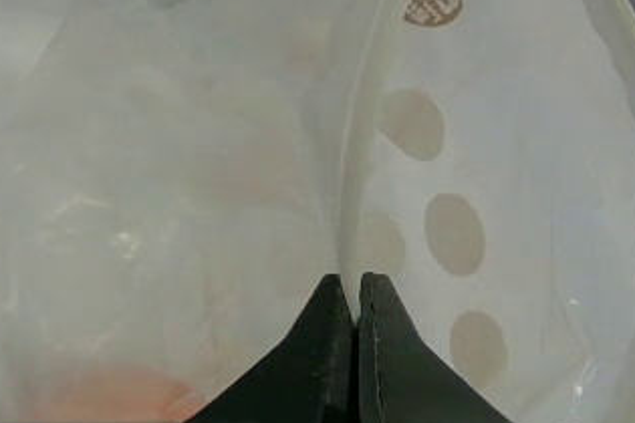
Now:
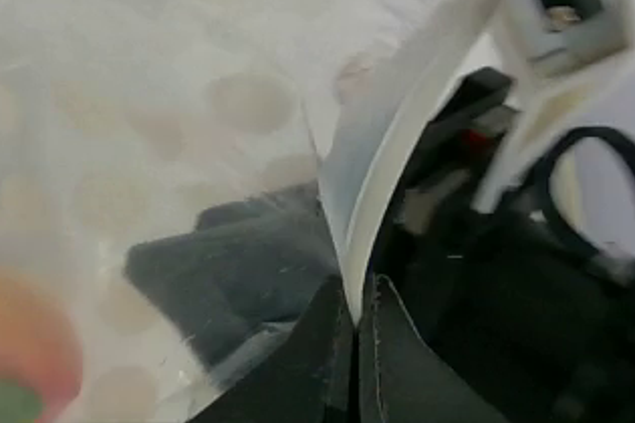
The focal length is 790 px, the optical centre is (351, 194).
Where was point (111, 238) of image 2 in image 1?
hidden
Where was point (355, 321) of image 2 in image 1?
on the gripper
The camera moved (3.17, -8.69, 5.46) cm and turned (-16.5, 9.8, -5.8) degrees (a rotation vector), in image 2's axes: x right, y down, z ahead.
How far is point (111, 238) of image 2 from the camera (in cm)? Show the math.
Match in image 1: hidden, so can't triangulate
Depth ≈ 34.5 cm
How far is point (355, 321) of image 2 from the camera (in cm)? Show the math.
Match in image 1: it moves with the camera, so can't triangulate
Depth ≈ 11.8 cm
